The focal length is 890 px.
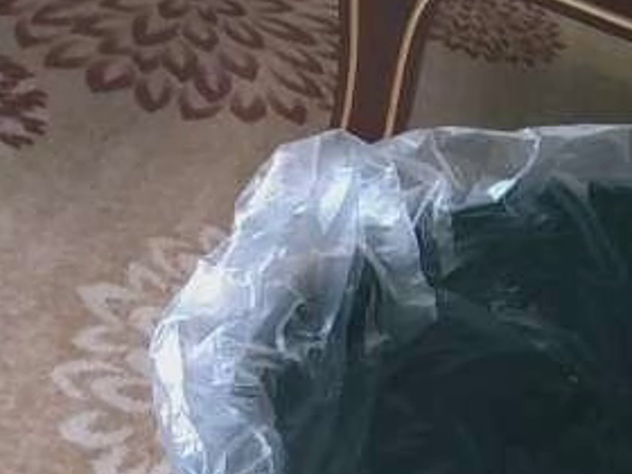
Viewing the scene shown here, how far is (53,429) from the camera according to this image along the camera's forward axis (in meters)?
0.65

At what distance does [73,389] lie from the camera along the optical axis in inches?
27.08

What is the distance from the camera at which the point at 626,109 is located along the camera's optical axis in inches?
52.79

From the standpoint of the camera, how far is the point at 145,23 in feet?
3.69

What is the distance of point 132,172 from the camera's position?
905mm

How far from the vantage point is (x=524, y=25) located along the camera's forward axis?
1.45 m

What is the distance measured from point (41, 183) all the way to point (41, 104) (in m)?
0.13

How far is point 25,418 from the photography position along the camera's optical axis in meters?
0.65

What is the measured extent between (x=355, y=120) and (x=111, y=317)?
0.28 metres

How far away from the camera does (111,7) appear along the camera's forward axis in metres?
1.13

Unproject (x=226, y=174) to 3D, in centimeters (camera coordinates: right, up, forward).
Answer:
(-9.7, 6.6, 95.5)

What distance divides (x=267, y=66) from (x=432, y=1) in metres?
0.42

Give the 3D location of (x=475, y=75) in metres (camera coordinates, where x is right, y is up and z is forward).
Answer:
(0.211, 0.219, 1.286)

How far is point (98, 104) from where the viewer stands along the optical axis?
0.97 m

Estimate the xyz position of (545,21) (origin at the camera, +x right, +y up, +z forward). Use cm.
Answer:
(34.8, 33.3, 148.7)
